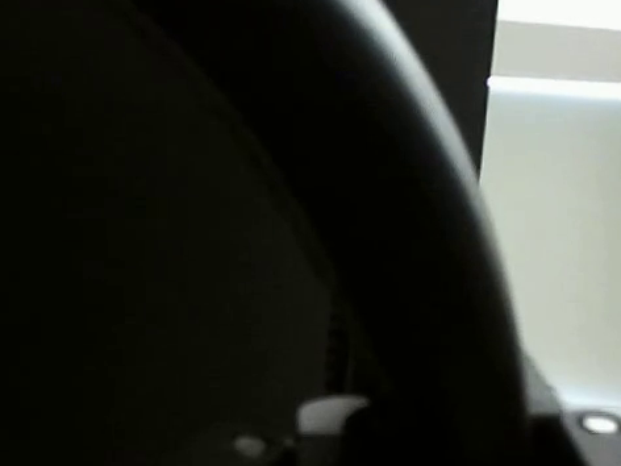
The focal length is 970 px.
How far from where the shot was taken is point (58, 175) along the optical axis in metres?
0.334

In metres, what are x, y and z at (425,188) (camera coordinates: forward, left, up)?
(0.105, -0.012, 0.005)

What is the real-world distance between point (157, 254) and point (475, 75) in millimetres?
124

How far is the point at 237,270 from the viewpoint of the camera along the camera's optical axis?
13.11 inches

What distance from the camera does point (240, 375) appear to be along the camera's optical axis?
1.087 ft

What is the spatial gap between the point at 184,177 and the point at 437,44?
0.318ft

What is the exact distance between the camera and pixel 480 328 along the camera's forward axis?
0.114 meters

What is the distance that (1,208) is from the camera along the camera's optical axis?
0.333 metres

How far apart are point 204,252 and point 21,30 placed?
100mm

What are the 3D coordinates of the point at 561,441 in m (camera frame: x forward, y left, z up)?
(0.128, -0.033, -0.028)

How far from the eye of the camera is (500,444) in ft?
0.401

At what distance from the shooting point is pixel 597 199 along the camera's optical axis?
3859 mm

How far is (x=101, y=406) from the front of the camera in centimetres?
33.2

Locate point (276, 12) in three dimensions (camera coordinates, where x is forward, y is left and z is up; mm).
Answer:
(96, 3, 22)

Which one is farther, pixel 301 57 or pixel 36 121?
pixel 36 121

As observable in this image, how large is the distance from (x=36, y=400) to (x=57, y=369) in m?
0.013

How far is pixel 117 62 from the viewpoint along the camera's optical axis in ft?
1.102

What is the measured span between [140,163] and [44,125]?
0.036 meters

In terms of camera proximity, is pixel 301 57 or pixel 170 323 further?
pixel 170 323

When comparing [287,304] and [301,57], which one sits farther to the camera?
[287,304]

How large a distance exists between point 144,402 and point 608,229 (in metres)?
3.700
